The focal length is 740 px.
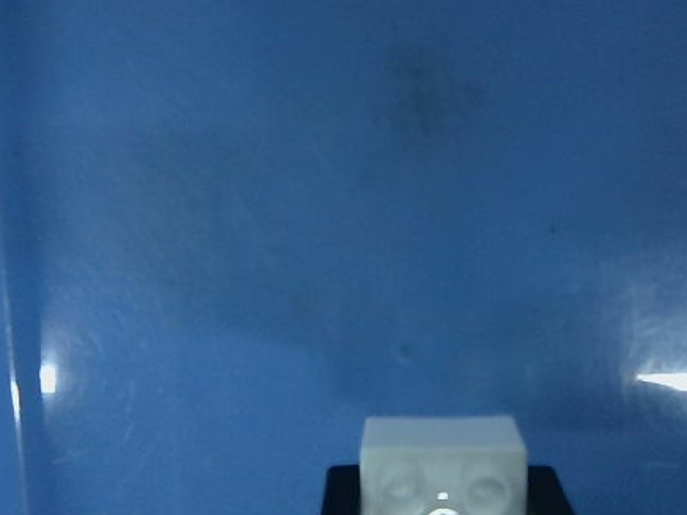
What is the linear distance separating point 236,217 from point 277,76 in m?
0.038

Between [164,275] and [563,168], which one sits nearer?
[563,168]

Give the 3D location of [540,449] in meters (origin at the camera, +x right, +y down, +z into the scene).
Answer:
(0.054, 0.053, 0.200)

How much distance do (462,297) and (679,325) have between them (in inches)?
2.23

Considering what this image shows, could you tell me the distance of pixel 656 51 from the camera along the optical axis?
0.167 meters

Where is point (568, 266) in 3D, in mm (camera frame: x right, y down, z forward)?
(57, 2, 185)

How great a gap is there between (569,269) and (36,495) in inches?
6.48

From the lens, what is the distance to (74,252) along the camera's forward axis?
0.202 m

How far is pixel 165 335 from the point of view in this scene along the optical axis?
0.206 meters

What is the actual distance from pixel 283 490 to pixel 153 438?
40 millimetres

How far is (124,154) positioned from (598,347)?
0.435ft

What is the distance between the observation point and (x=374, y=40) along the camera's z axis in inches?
6.95

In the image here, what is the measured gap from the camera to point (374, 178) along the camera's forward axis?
186mm

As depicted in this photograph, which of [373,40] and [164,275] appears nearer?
[373,40]

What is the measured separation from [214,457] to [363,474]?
0.085m

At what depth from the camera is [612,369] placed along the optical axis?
7.51 inches

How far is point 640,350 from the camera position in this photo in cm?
18.8

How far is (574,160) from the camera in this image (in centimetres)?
17.7

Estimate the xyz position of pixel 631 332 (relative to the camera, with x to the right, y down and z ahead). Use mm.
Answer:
(75, 20, 187)

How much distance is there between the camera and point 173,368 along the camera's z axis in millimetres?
208

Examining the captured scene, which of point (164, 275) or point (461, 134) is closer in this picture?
point (461, 134)
